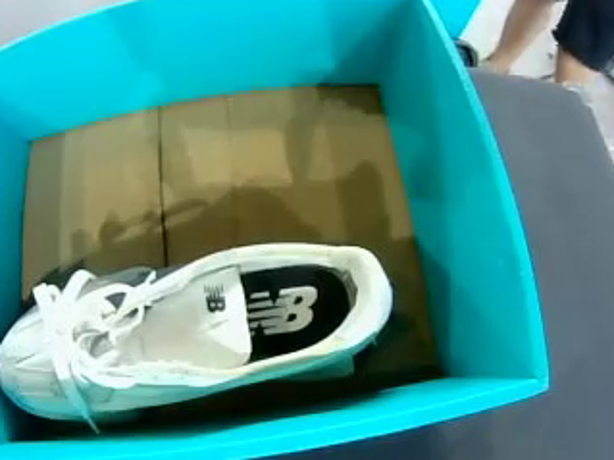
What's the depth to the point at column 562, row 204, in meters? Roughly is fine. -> Depth: 0.38 m.
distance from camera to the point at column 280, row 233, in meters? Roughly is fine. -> It's about 0.33 m away.
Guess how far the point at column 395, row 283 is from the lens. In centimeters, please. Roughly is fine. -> About 33 cm from the camera.
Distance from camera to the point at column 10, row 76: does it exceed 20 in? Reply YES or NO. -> NO
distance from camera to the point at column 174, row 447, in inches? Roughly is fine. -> That's 6 in.
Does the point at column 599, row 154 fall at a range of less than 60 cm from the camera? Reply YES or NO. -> YES
